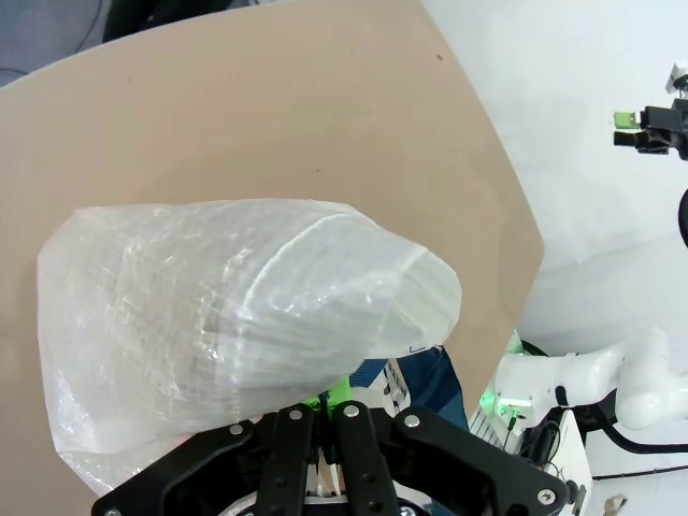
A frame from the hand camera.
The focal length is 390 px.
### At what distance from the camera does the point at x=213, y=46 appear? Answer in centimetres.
around 33 cm

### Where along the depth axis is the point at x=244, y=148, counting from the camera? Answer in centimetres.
around 34 cm

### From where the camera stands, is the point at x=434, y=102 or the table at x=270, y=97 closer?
the table at x=270, y=97

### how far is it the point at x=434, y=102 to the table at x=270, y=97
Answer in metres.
around 0.32 m

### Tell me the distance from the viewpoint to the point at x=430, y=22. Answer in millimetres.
around 651 mm

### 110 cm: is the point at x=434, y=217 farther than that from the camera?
nope

